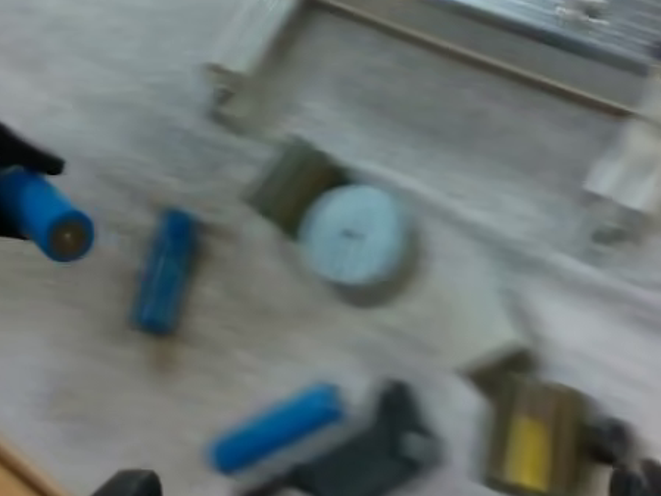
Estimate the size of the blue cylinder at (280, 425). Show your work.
Real span ≈ 6.6 cm
Opposite edges: (211, 460), (341, 395)
Apparent span = sqrt((341 - 211)^2 + (460 - 395)^2) = 145 px
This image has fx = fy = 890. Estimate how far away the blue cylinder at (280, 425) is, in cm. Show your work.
Distance from the camera = focal length * real span / apparent span = 890 * 6.6 / 145 = 40.5 cm
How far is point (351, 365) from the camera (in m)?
0.412
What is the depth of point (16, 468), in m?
0.462
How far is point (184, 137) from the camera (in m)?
0.500
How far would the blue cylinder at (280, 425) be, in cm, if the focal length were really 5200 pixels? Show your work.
Distance from the camera = focal length * real span / apparent span = 5200 * 6.6 / 145 = 236.7 cm
